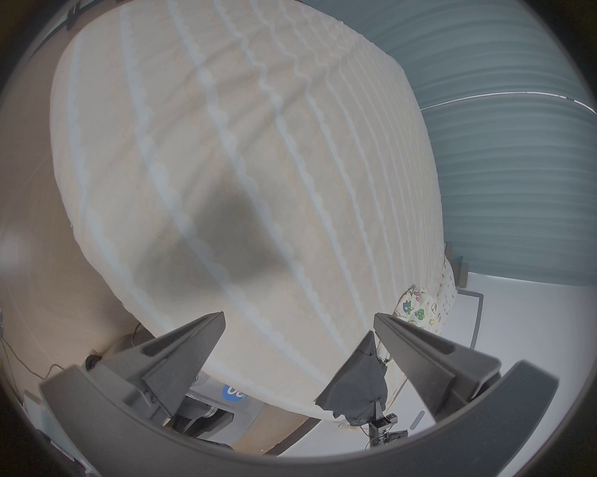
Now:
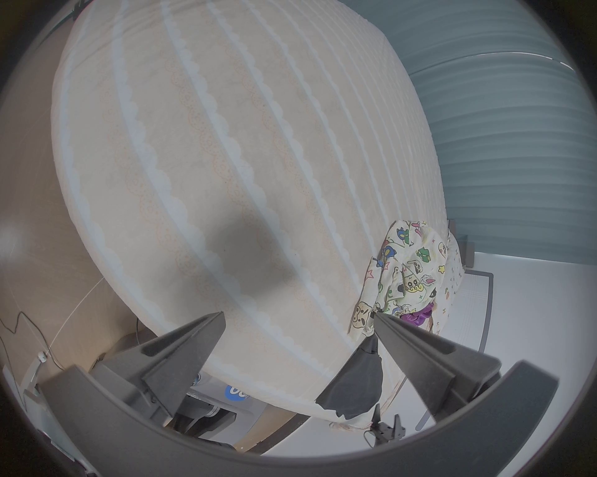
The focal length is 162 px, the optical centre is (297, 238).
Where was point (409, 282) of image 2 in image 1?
hidden
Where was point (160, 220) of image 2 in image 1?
[296, 369]
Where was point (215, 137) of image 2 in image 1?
[320, 319]
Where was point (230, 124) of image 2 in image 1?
[326, 306]
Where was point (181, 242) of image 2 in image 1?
[305, 372]
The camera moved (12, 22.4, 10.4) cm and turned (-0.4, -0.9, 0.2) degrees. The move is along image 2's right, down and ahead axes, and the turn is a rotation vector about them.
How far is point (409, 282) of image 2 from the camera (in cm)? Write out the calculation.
Match in image 1: hidden, so can't triangulate
Depth by eye ≈ 27.2 cm
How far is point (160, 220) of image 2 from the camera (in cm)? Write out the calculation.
Match in image 1: (296, 369)
Lens distortion: too large to triangulate
Depth by eye ≈ 11.2 cm
